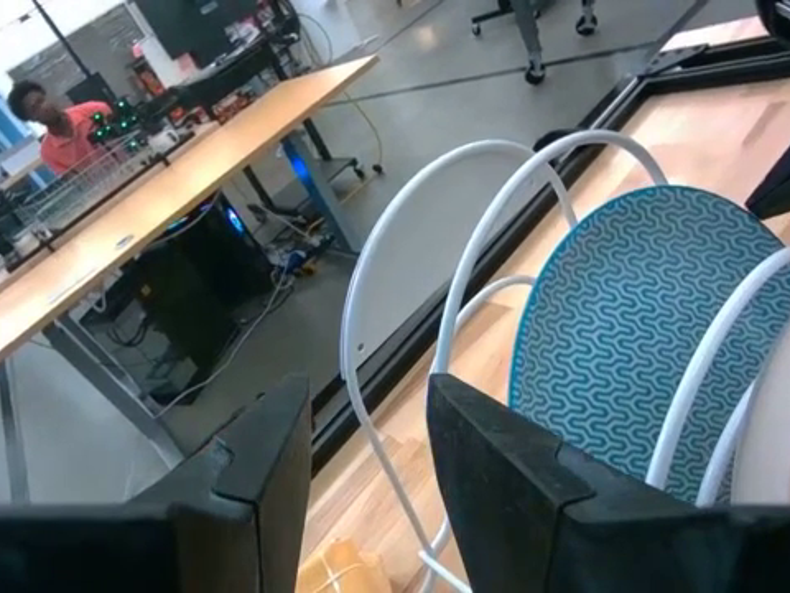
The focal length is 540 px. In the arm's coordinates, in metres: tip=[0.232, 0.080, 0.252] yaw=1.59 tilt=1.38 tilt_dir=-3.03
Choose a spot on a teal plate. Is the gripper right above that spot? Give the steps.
Teal plate: pixel (647, 330)
Where the gripper would land: below the picture
Gap right in the picture ≈ 0.086 m
Gap up in the picture ≈ 0.086 m
Picture right, in the arm's axes = (cos(yaw), sin(yaw)) = (cos(1.59), sin(1.59)) = (-0.019, 1.000)
Picture up, in the arm's axes = (-sin(yaw), cos(yaw)) = (-1.000, -0.019)
Move = gap right × picture right + gap up × picture up = 0.086 × (-0.019, 1.000) + 0.086 × (-1.000, -0.019) = (-0.088, 0.084) m
Target = tip + move = (0.232, 0.080) + (-0.088, 0.084) = (0.144, 0.164) m
Length of the move = √((-0.088)² + 0.084²) = 0.122 m
Lined up (within 0.02 m)? 0.122 ≥ 0.02, so no
